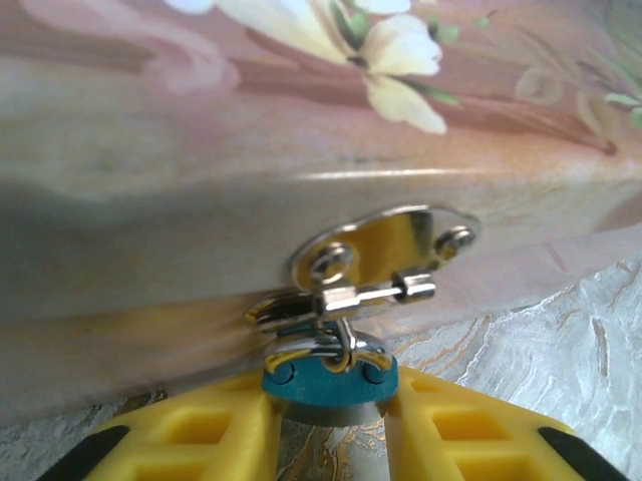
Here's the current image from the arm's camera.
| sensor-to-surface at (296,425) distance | 10 cm |
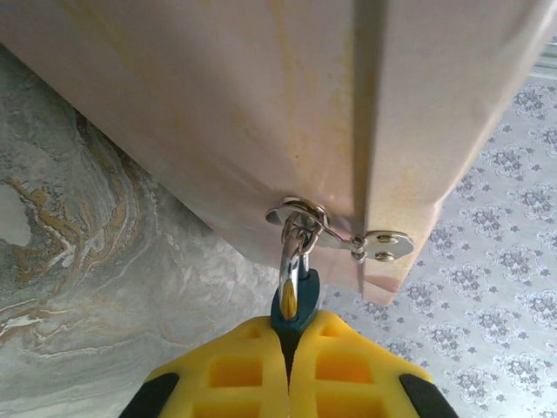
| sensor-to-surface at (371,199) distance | 7 cm |
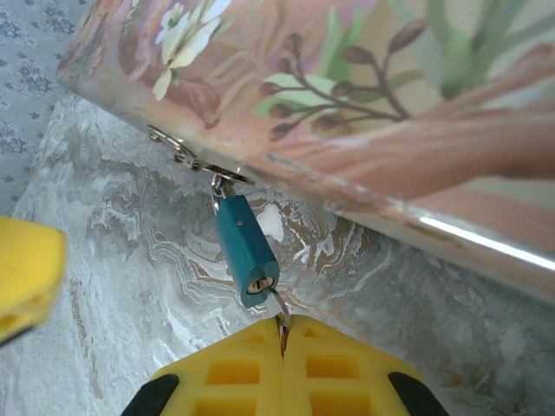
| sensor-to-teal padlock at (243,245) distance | 9 cm |
